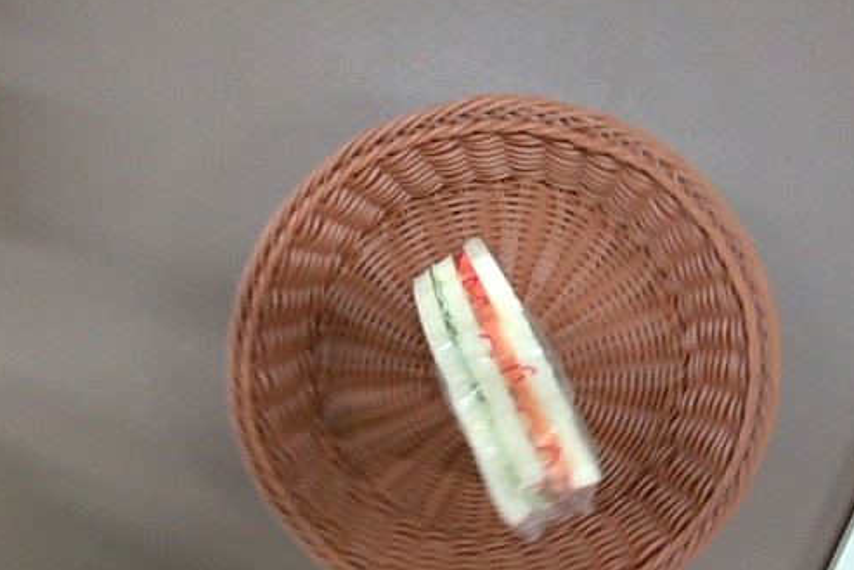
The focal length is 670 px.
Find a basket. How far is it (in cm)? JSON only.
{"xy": [324, 465], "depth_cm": 40.6}
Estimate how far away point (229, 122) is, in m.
0.378
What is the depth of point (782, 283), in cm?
39.2
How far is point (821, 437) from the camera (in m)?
0.415
